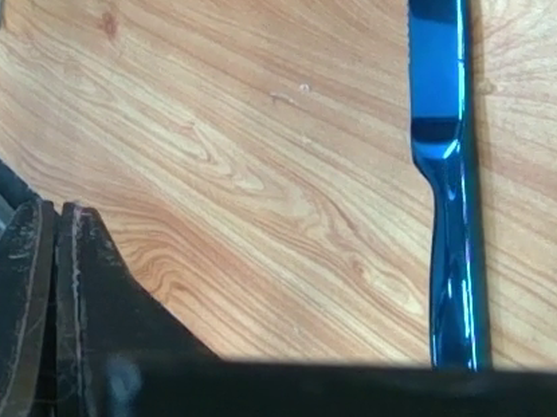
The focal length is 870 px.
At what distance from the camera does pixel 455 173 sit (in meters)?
0.266

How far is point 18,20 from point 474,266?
1.095 ft

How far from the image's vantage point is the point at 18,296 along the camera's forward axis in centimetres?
10.0

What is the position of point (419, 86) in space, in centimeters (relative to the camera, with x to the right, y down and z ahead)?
(4.0, -3.7, 27.3)

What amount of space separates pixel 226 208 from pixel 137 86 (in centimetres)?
8.3

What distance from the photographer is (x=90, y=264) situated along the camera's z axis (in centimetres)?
11.3

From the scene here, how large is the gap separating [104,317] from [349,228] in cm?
21.6

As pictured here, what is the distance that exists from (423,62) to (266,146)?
8.2 centimetres

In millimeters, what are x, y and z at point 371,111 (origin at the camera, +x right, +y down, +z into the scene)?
(28, -32, 293)

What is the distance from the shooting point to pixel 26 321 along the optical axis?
0.306 ft

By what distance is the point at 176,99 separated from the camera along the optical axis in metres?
0.378

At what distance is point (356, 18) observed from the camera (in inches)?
11.56

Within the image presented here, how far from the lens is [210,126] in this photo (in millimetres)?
361

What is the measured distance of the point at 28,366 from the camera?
82mm

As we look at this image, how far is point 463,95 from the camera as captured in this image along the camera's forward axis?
0.863 feet

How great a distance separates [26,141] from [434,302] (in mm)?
306

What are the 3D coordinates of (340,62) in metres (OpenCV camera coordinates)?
(0.019, -0.049, 0.301)
